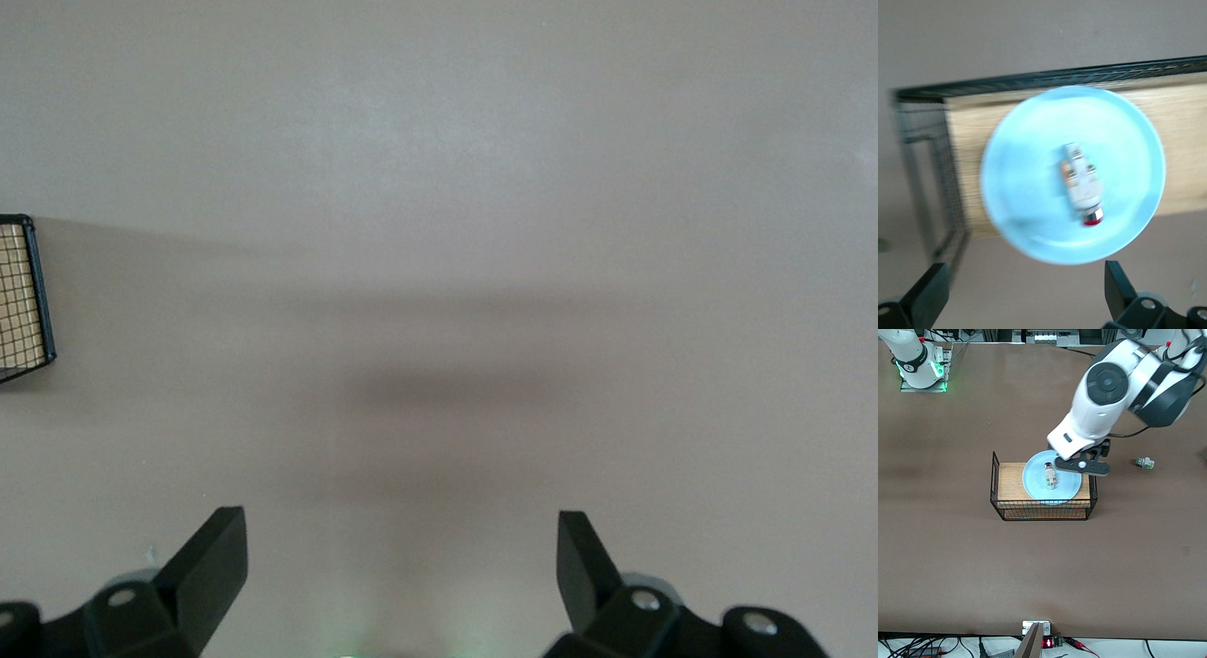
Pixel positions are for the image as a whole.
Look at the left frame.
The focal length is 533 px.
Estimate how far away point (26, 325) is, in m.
0.546
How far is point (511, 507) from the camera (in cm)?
62.9
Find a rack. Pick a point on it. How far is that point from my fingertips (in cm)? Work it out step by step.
Where the fingertips would meet: pixel (407, 524), depth ≈ 16.4 cm
Rack: pixel (21, 302), depth ≈ 53.8 cm
Forward = object depth − fingertip depth = 53.8 − 16.4 = 37.4 cm
Right of the fingertips ≈ -42.0 cm
Down from the fingertips ≈ -8.9 cm
Distance = √(forward² + right² + down²) = √(37.4² + (-42.0)² + (-8.9)²) = 56.9 cm
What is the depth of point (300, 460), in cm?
60.9
